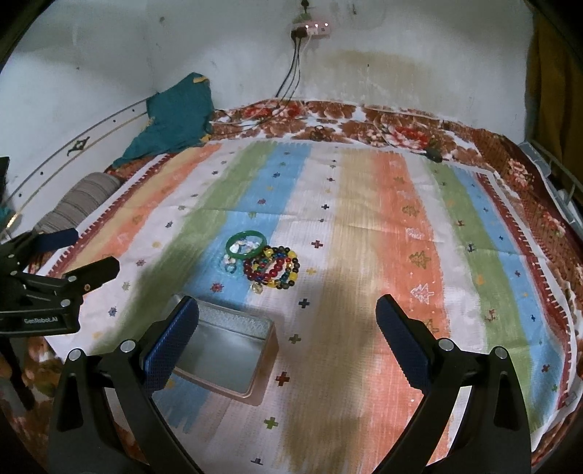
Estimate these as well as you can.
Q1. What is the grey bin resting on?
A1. a striped bed cover

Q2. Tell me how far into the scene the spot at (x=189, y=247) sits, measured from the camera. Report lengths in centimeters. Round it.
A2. Around 40 cm.

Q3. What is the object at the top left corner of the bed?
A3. It is a crumpled teal cloth.

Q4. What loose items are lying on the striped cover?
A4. a bin, a green ring, bead jewellery

